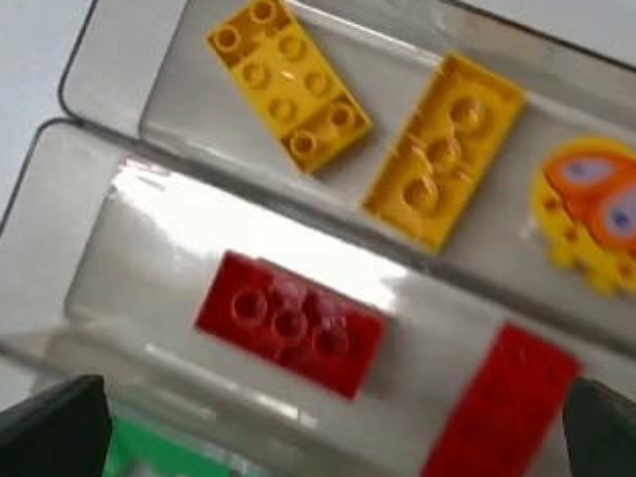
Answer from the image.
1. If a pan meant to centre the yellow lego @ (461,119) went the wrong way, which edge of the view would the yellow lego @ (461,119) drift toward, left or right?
right
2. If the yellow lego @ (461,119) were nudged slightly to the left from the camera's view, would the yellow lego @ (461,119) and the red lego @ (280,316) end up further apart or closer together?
closer together
